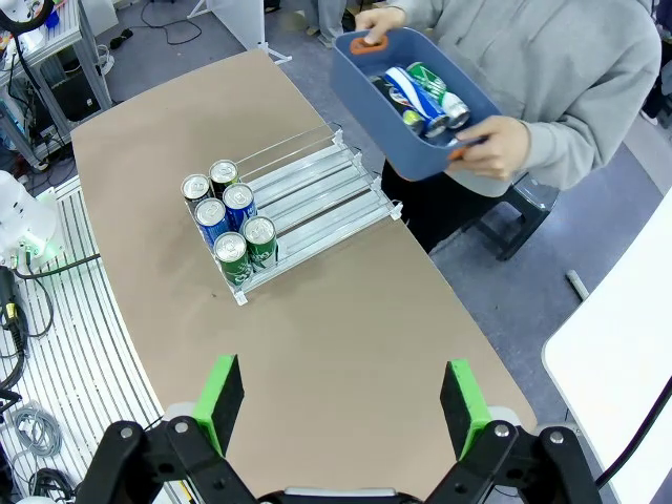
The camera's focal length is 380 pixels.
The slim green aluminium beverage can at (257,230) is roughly 1.8 in across.
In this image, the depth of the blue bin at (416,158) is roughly 21.9 in.
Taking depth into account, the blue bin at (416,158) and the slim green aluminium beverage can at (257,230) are 10.7 in apart.
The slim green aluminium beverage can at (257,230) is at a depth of 23.3 in.
